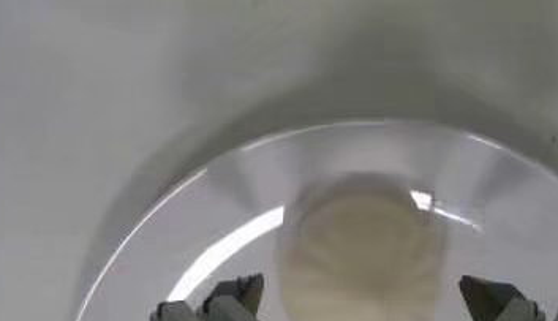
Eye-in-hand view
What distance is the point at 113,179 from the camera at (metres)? Approximately 0.284 metres.
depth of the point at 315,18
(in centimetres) Approximately 27.3 centimetres.
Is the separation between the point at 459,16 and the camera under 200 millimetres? No.
